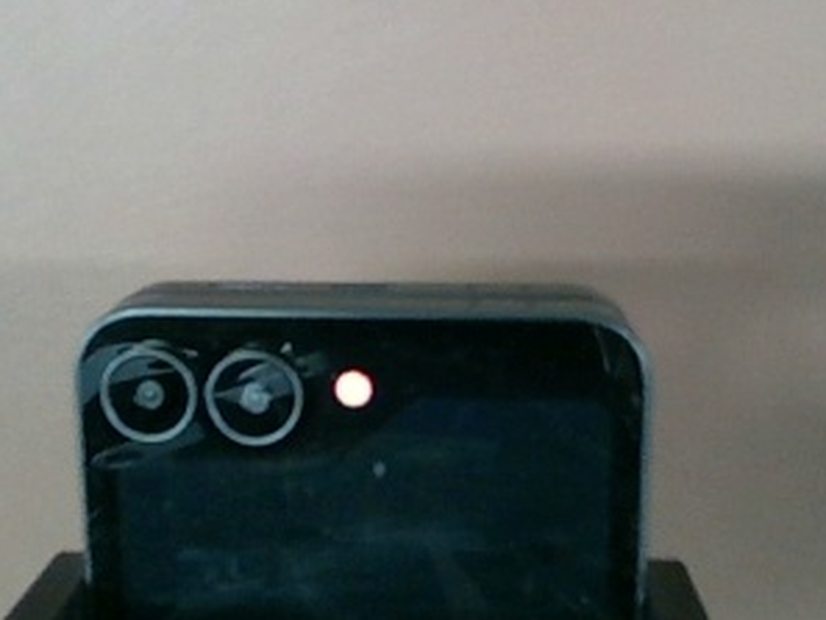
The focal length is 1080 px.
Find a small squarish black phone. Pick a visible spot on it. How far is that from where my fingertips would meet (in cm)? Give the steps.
Where the fingertips would meet: pixel (378, 602), depth ≈ 16.4 cm
Small squarish black phone: pixel (365, 490), depth ≈ 14.3 cm
Forward = object depth - fingertip depth = 14.3 - 16.4 = -2.1 cm
Right of the fingertips ≈ 0.0 cm
Down from the fingertips ≈ -2.2 cm
Straight-line distance = √(forward² + right² + down²) = √((-2.1)² + 0.0² + (-2.2)²) = 3.0 cm
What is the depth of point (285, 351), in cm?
14.0
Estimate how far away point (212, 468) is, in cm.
14.2
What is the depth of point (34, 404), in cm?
25.5
